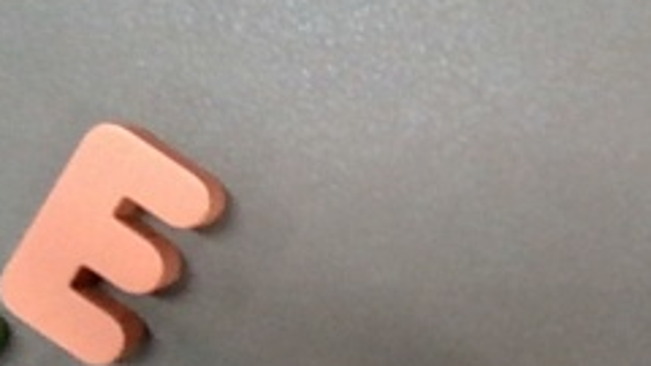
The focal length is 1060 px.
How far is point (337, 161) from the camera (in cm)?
14.9
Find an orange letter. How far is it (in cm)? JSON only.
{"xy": [85, 237], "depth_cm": 14.6}
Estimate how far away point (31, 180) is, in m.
0.152
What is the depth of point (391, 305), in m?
0.151
